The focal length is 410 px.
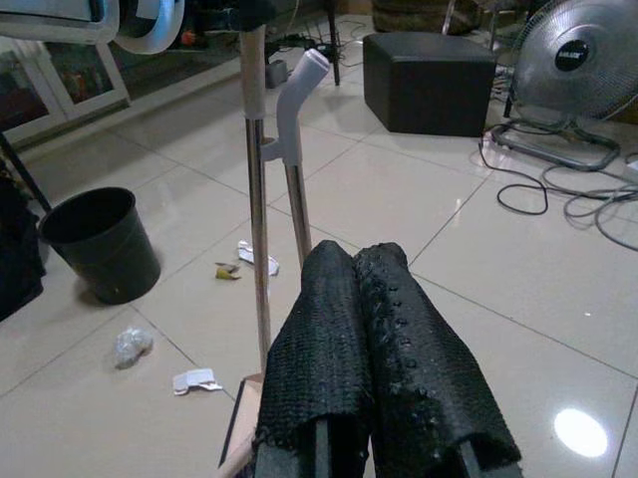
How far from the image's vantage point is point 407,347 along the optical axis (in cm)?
6.1

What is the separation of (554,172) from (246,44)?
1.33 m

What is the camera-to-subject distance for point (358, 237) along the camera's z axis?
1169mm

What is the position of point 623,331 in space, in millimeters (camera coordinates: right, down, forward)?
(654, 200, 867)

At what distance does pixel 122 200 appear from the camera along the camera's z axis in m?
1.08

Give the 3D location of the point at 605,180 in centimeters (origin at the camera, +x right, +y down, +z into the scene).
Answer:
(89.1, -17.8, 125.0)

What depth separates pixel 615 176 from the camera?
125.6 centimetres

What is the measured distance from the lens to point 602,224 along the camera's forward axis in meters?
1.11

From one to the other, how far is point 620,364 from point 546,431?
0.23 meters

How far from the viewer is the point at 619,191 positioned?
119.9 cm

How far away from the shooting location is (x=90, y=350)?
3.180 ft

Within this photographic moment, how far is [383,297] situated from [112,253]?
104.0 cm

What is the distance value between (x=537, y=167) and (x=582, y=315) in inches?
23.95

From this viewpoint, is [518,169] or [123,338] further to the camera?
[518,169]

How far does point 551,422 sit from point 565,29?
1156 mm

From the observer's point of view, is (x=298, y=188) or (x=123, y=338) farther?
(x=123, y=338)

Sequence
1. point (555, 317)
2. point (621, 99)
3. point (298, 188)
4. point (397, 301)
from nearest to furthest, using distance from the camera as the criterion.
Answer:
point (397, 301), point (298, 188), point (555, 317), point (621, 99)

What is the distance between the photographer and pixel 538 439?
0.73 meters

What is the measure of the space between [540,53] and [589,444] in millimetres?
1160

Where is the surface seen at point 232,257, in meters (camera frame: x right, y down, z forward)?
(-0.248, 0.057, 1.159)

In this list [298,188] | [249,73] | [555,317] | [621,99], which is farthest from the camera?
[621,99]

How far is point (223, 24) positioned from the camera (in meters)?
0.24

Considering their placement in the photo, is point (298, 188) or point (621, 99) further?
point (621, 99)
